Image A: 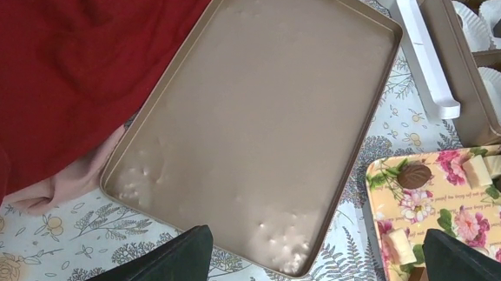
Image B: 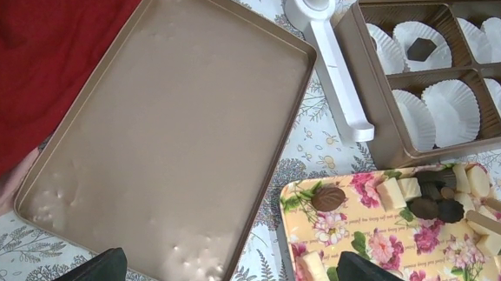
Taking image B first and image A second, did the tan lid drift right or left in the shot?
Right.
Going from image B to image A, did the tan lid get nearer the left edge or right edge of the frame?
Right edge.
